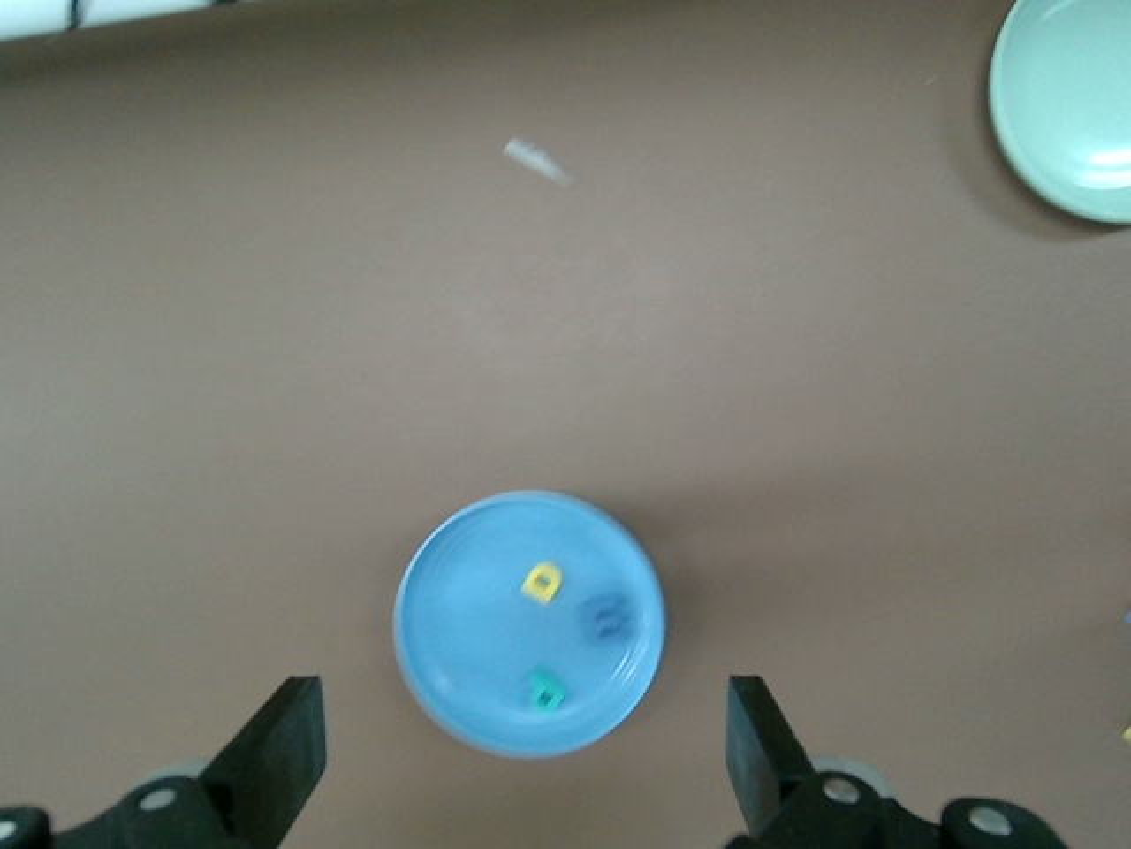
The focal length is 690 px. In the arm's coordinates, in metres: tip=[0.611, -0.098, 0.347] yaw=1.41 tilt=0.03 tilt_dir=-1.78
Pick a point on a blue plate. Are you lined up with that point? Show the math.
Blue plate: at (527, 619)
Where the gripper would land: (572, 473)
Error right in the picture: about -0.037 m
Error up in the picture: about -0.111 m
Picture right, in the arm's axes = (cos(yaw), sin(yaw)) = (cos(1.41), sin(1.41)) = (0.160, 0.987)
Picture up, in the arm's axes = (-sin(yaw), cos(yaw)) = (-0.987, 0.160)
Move = error right * picture right + error up * picture up = -0.037 * (0.160, 0.987) + (-0.111) * (-0.987, 0.160) = (0.104, -0.054) m
Target = tip + move = (0.611, -0.098) + (0.104, -0.054) = (0.715, -0.152) m
Length of the move = sqrt(0.104^2 + (-0.054)^2) = 0.117 m
Lined up (within 0.02 m)? 0.117 >= 0.02, so no
